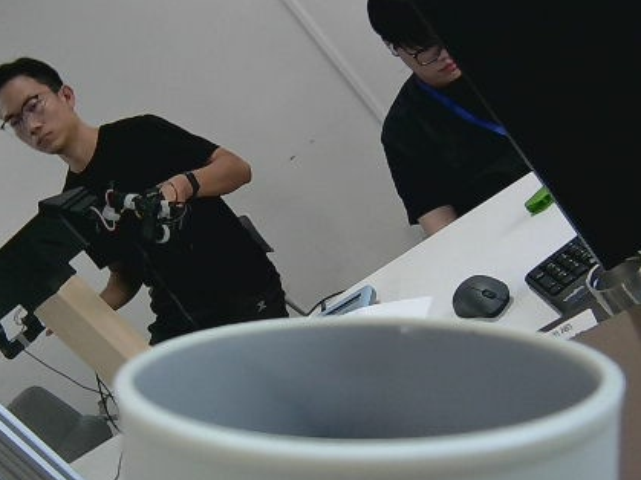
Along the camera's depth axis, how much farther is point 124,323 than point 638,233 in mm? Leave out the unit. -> 982
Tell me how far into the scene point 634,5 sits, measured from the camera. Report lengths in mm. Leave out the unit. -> 594
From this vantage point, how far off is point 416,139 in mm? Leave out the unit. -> 1625
